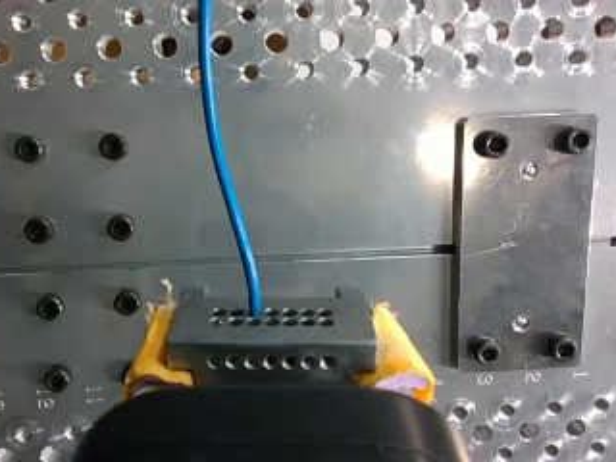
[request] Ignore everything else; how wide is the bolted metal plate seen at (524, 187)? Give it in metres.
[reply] 0.050
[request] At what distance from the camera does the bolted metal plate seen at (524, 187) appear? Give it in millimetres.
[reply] 220
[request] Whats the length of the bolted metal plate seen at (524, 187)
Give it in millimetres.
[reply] 99
